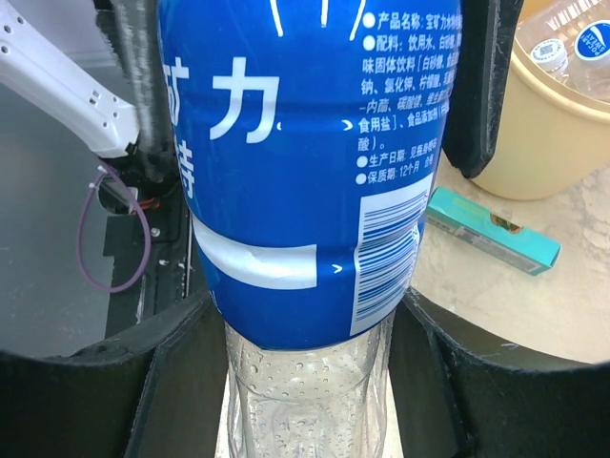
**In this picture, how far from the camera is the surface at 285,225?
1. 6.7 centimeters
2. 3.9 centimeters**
1.

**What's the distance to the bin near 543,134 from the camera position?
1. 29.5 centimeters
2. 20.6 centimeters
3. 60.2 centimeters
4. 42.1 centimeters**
4.

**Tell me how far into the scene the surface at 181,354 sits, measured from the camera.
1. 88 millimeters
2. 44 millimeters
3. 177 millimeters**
1.

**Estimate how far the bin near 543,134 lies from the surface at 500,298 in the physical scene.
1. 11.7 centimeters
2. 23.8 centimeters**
2.

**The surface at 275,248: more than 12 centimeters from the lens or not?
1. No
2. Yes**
1.

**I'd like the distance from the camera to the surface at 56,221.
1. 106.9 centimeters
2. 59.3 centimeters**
2.

